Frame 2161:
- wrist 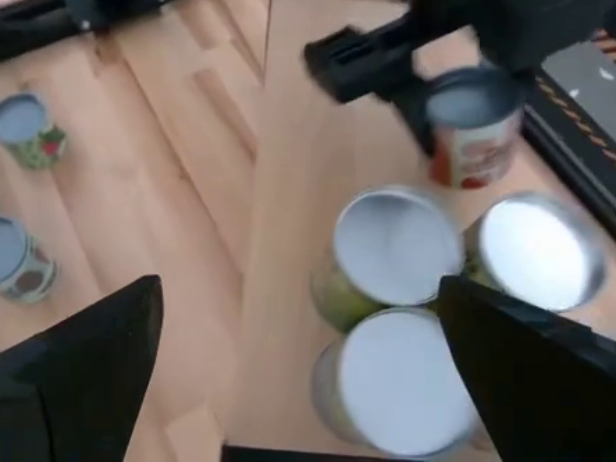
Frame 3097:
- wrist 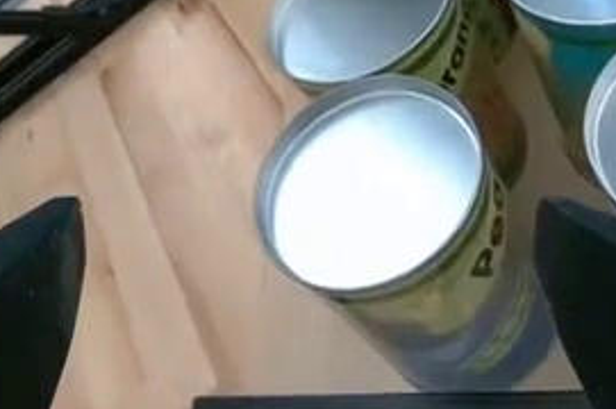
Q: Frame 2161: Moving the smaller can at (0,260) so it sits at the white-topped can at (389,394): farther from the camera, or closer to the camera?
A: Closer
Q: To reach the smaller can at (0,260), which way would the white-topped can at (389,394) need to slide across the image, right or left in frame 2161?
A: Left
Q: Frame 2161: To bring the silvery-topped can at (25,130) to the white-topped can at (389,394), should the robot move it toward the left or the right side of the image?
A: Right
